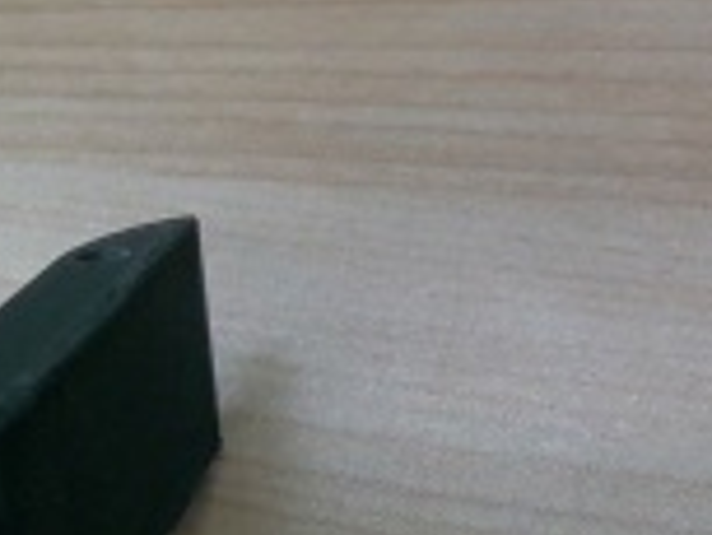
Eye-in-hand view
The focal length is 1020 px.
The offset in depth of the spot at (62, 25) relative to the spot at (25, 360) is 6.3 centimetres.
The distance from the camera to the spot at (593, 53) is 12.0 centimetres.
The segment joining the spot at (11, 81) and the spot at (593, 53) has a length of 7.1 centimetres.
